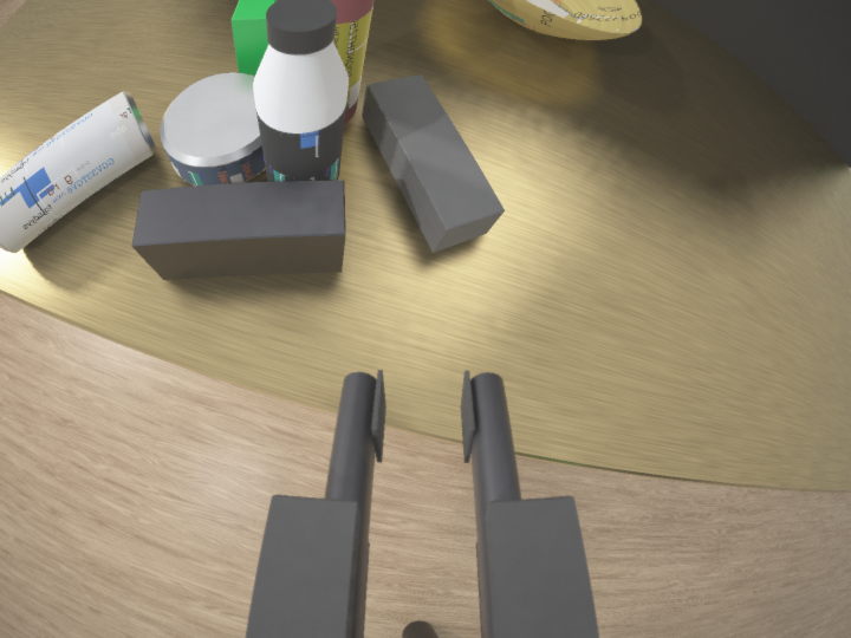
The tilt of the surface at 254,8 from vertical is 90 degrees.
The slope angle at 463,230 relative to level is 90 degrees.
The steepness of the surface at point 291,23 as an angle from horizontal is 0 degrees.
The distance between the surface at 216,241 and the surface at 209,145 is 8 cm.
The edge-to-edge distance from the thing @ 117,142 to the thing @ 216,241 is 5 cm.
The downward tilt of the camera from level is 70 degrees.
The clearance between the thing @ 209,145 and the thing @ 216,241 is 3 cm.
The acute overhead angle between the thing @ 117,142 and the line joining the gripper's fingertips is 38 degrees.
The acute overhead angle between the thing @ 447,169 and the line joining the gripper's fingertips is 64 degrees.
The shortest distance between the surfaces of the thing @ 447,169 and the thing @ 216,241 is 5 cm.
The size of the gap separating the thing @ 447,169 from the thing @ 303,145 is 4 cm.
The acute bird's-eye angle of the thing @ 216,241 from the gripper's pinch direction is 6 degrees.
